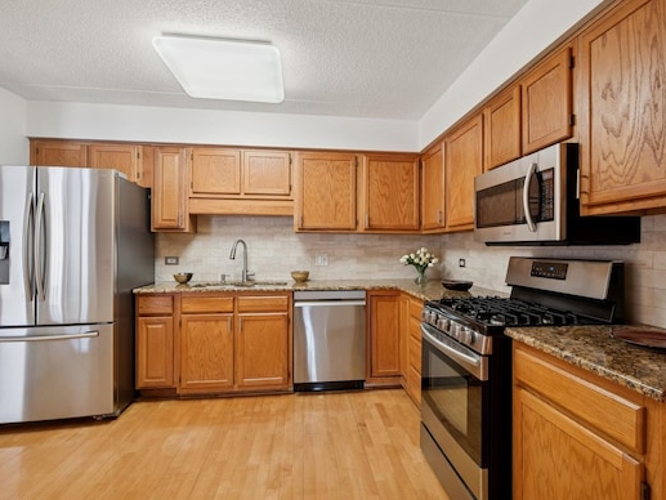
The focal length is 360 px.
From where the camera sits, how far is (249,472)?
2.12 metres

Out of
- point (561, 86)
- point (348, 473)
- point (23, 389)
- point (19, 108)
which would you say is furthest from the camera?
point (19, 108)

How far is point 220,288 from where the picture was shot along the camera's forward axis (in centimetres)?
317

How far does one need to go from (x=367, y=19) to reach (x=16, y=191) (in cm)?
263

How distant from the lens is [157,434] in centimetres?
258

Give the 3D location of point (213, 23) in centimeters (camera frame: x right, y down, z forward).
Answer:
(-66, -126, 203)

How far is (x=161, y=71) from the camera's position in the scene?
2.66 m

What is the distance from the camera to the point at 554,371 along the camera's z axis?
1.24 metres

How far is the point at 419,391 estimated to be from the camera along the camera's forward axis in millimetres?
2719

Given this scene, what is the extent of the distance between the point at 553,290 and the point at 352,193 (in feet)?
6.76

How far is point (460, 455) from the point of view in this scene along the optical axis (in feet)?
5.58

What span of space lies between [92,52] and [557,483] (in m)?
3.33

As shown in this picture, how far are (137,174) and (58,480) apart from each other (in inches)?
91.2

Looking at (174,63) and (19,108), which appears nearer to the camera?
(174,63)

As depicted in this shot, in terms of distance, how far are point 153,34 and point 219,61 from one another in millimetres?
440

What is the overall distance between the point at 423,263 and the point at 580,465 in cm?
230

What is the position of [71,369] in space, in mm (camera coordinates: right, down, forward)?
(-1887, 860, 2741)

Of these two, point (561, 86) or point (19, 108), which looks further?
point (19, 108)

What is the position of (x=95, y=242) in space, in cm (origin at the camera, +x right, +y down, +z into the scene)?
(-173, -5, 275)

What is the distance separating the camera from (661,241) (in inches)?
56.3

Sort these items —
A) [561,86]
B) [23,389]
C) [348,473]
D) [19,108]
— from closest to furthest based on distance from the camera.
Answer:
[561,86] → [348,473] → [23,389] → [19,108]

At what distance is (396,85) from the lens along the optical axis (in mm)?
2821

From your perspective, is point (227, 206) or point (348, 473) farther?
point (227, 206)
